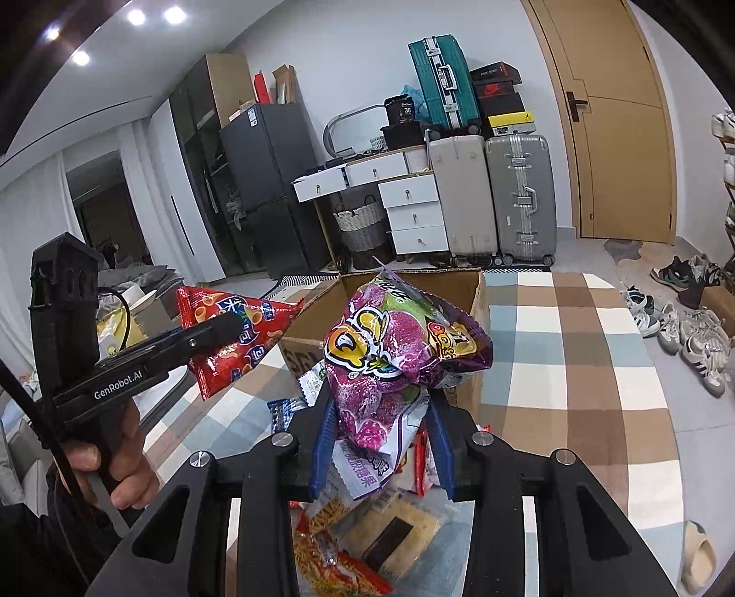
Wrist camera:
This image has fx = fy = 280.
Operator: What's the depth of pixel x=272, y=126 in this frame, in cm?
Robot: 164.5 cm, roughly.
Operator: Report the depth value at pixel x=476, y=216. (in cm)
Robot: 149.8 cm, roughly.
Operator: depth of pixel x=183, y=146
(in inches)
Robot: 81.7 in.
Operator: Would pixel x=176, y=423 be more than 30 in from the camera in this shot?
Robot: no
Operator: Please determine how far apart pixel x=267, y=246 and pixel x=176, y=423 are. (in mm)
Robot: ~2132 mm
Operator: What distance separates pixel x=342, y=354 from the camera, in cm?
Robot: Approximately 10.3 cm.
